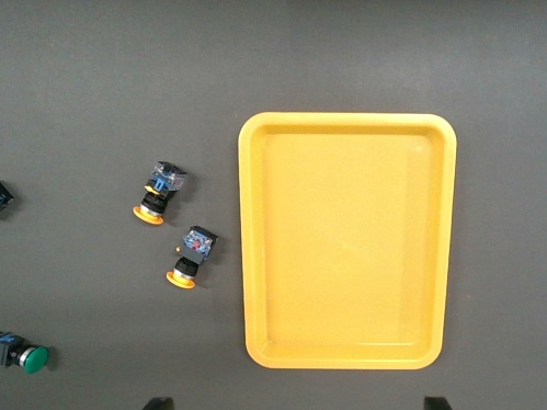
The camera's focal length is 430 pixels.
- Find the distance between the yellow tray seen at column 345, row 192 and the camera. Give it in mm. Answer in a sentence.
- Relative to the camera, the yellow tray seen at column 345, row 192 sits at a depth of 555 mm.
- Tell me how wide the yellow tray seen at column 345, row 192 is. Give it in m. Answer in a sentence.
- Measured across, the yellow tray seen at column 345, row 192 comes to 0.263 m.
